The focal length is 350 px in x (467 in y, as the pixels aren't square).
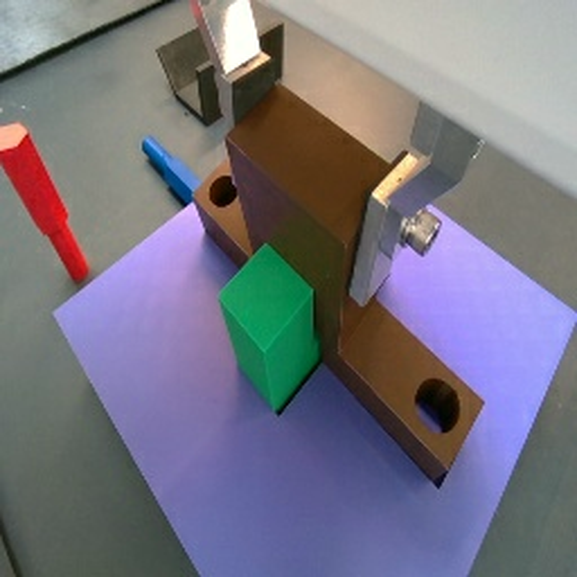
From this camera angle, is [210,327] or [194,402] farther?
[210,327]

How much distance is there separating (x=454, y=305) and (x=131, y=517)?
0.722ft

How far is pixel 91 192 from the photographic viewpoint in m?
0.341

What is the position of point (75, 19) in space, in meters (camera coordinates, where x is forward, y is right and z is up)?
(0.466, -0.275, 0.272)

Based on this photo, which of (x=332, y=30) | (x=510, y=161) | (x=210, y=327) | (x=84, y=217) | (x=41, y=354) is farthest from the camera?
(x=510, y=161)

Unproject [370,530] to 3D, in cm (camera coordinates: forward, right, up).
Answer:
(16.1, 4.1, -8.3)

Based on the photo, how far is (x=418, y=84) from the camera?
0.068m

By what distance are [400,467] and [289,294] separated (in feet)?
0.287

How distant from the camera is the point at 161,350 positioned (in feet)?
0.662

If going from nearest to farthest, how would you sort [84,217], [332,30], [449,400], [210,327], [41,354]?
1. [332,30]
2. [449,400]
3. [210,327]
4. [41,354]
5. [84,217]

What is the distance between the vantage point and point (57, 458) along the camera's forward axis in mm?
227

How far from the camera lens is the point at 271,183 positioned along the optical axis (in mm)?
136

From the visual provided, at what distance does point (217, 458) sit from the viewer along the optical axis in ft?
0.575

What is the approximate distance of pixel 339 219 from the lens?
124 mm

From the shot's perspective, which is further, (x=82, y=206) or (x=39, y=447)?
(x=82, y=206)

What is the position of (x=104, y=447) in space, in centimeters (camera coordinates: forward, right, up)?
(23.0, -11.6, -7.7)

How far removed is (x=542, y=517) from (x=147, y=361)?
0.246 metres

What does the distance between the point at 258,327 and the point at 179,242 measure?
116 millimetres

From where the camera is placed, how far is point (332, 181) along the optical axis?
13.2cm

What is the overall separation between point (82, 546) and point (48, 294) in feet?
0.510

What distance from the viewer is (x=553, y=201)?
1.113ft

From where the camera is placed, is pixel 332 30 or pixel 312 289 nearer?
pixel 332 30

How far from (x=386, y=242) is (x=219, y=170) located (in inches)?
6.03
